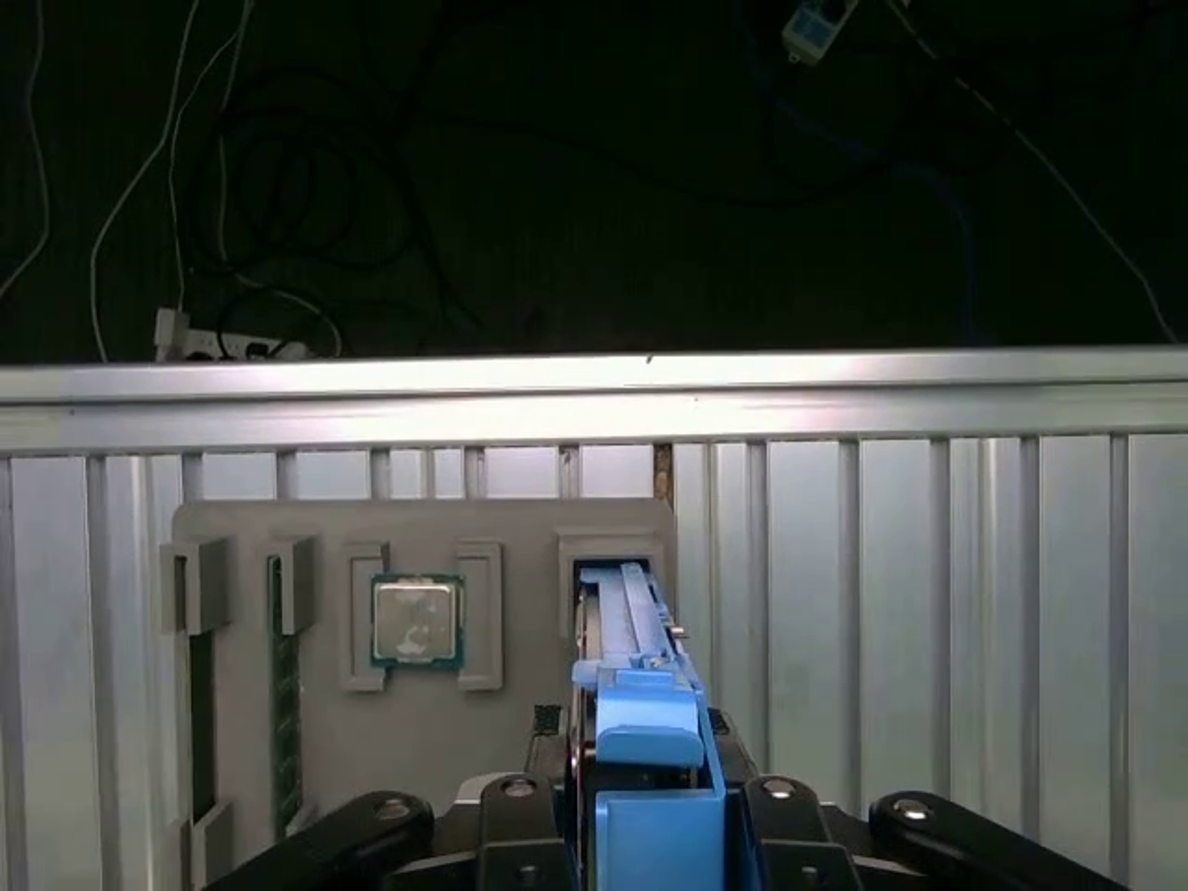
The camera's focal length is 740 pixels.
If I tell someone to run a cable straight from the camera to one object, which needs less cable, the small square chip at (416,619) or the disk? Return JSON.
=> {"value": "the disk"}
Sorting items by how far they are from the camera, closest first, does the small square chip at (416,619) come after the disk? Return JSON.
=> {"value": "yes"}
As the camera sees it, on which side, right or left, is the small square chip at (416,619) free to be touched without a sideways swipe also catching the disk? Return JSON.
=> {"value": "left"}
Looking from the camera, should the label 'the small square chip at (416,619) is on the right of the disk' be rejected? Return JSON.
=> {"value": "yes"}
